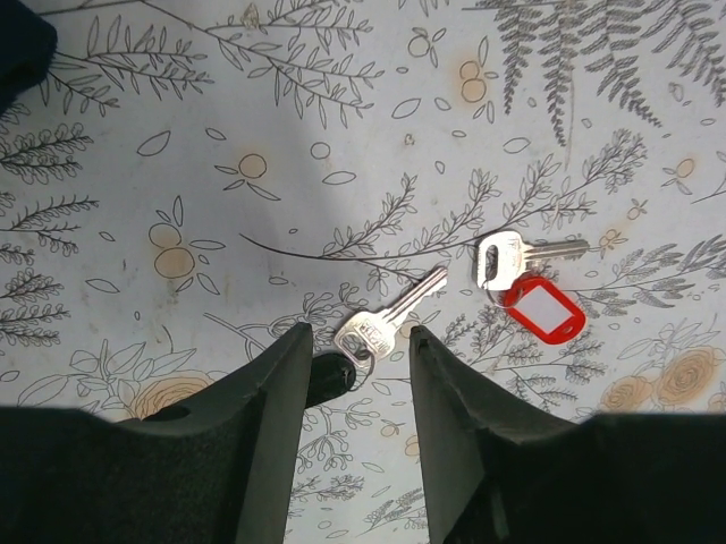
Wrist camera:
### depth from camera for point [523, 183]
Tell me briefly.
From the lens, point [523, 183] is about 168 mm away.

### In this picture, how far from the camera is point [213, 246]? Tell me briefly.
Looking through the camera, point [213, 246] is about 149 mm away.

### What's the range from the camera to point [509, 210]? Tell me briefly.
The z-distance from the camera to point [509, 210] is 171 mm.

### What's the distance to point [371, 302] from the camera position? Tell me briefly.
The range from the camera to point [371, 302] is 173 mm.

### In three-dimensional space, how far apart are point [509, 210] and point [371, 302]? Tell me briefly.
Measured in 3D, the distance from point [509, 210] to point [371, 302] is 65 mm.

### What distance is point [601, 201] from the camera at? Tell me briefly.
From the lens, point [601, 201] is about 180 mm away.

